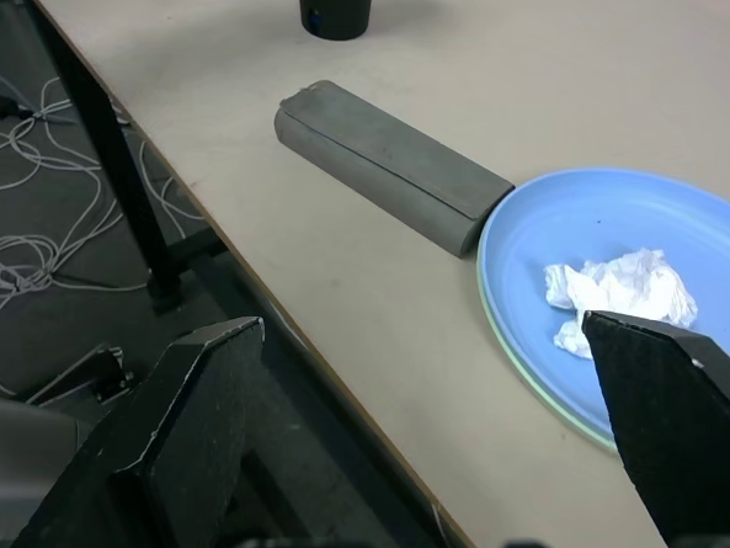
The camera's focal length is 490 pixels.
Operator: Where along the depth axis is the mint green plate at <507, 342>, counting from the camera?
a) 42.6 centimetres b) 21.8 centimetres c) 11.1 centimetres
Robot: b) 21.8 centimetres
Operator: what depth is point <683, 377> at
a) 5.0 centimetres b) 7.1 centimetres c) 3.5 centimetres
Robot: b) 7.1 centimetres
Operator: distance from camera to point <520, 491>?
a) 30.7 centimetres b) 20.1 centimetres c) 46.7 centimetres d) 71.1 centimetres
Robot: b) 20.1 centimetres
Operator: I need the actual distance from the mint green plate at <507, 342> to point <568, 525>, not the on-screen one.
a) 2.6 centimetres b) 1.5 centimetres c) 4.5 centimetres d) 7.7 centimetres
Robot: d) 7.7 centimetres
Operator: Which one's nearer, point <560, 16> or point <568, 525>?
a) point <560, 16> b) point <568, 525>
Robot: b) point <568, 525>
